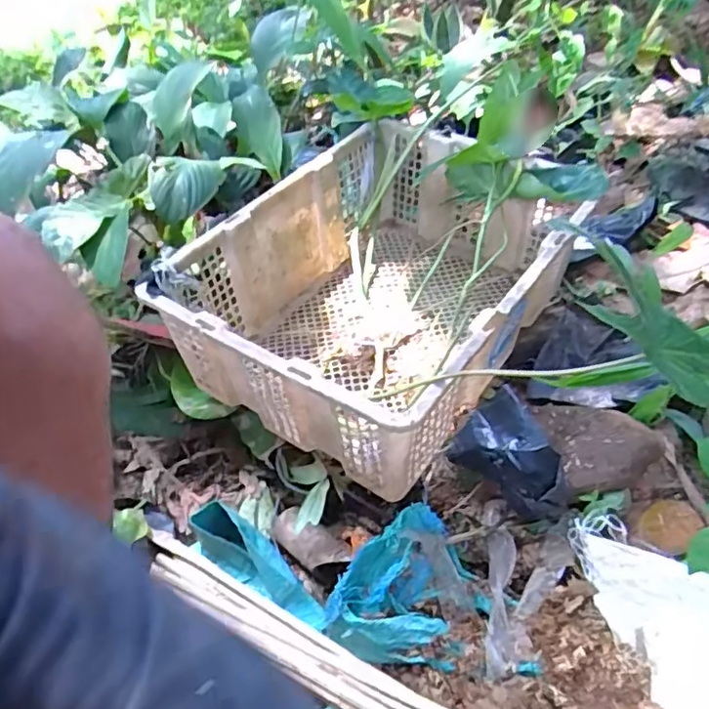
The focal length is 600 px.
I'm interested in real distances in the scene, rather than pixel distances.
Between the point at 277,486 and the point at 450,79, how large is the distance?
758mm

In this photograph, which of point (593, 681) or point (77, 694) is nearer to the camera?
point (77, 694)

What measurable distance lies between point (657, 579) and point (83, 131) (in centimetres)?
88.9

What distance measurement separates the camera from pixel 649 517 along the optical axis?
1.955 ft

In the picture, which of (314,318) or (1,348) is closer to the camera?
(1,348)

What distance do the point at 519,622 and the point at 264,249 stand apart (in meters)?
0.514

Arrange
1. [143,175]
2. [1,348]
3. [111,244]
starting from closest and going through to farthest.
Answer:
[1,348] < [111,244] < [143,175]

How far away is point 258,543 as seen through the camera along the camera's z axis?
66.3 cm

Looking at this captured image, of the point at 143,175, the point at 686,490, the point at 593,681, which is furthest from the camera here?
the point at 143,175

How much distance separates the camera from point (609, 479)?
0.591 m

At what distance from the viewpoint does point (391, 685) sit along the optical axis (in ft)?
1.848

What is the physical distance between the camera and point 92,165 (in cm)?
111.4

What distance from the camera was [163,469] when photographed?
0.775 metres

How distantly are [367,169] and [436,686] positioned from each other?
0.674 m

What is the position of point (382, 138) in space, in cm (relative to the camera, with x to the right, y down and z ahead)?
(4.0, -31.3, 86.6)

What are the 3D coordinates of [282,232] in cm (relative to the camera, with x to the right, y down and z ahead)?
(-9.6, -16.2, 79.7)

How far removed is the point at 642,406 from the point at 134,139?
75.9cm

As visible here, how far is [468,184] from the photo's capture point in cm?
84.4

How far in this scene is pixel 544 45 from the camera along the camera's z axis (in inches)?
41.85

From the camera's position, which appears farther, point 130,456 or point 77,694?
point 130,456

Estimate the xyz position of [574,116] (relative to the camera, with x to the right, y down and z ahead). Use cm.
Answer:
(38.7, -41.8, 105.0)

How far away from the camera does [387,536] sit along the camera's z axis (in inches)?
22.44

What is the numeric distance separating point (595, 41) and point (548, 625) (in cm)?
137.2
